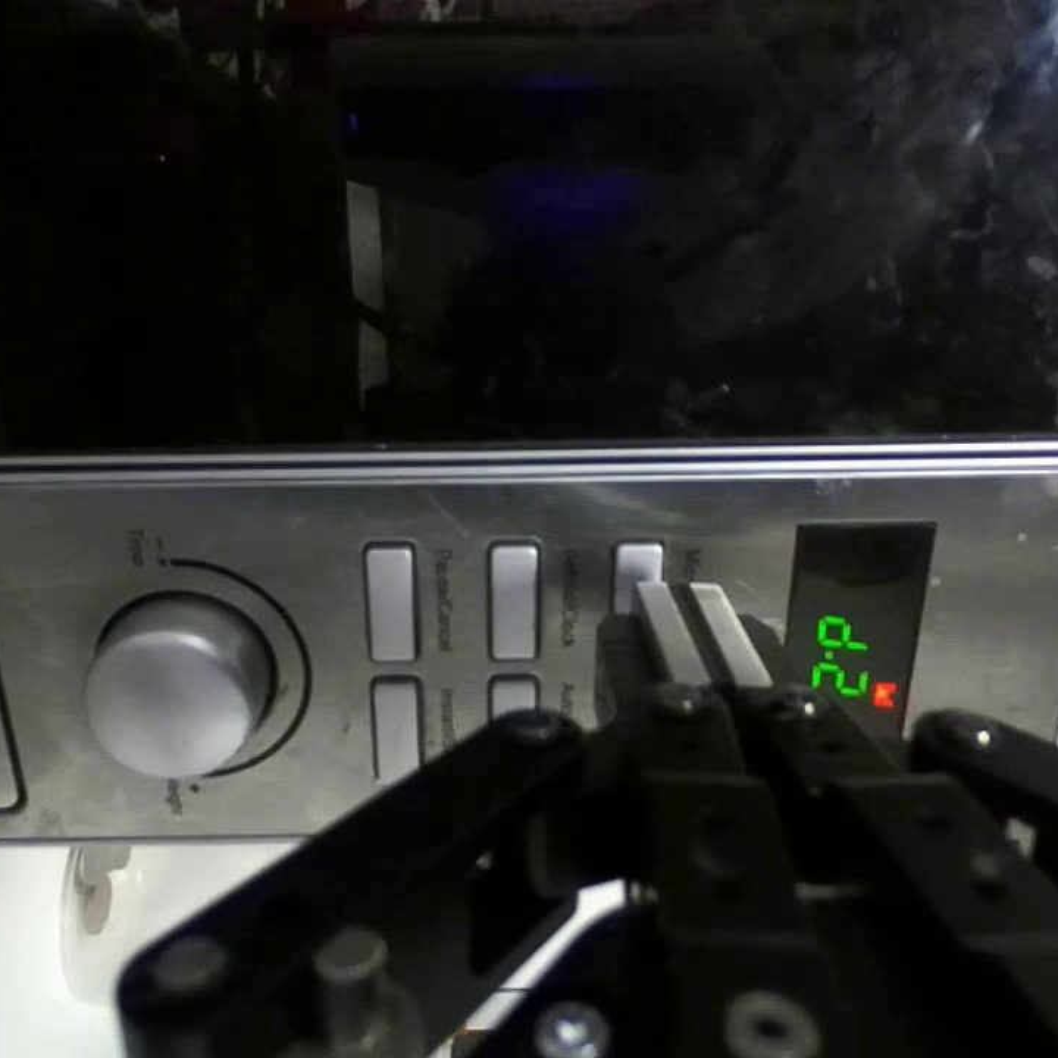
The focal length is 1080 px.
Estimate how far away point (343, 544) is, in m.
0.190
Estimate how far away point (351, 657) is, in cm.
19.8
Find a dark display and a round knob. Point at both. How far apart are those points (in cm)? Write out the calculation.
Dark display: at (861, 560), depth ≈ 19.2 cm
Round knob: at (177, 692), depth ≈ 18.8 cm
Offset across the image ≈ 12.3 cm
Depth offset = 19.2 - 18.8 = 0.4 cm
Straight-line distance = sqrt(offset across the image^2 + depth offset^2) = sqrt(12.3^2 + 0.4^2) = 12.3 cm
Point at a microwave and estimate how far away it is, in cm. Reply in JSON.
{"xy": [287, 332], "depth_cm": 17.7}
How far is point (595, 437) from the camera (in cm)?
18.3
